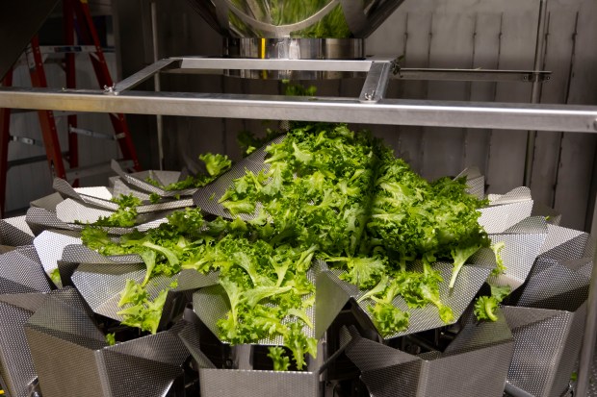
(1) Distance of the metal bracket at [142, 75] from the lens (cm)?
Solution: 207.4 cm
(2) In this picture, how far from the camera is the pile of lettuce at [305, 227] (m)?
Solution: 2.313 m
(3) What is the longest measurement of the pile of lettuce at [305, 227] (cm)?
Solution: 104.4 cm
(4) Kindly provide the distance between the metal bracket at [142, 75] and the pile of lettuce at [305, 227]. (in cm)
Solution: 58.1 cm
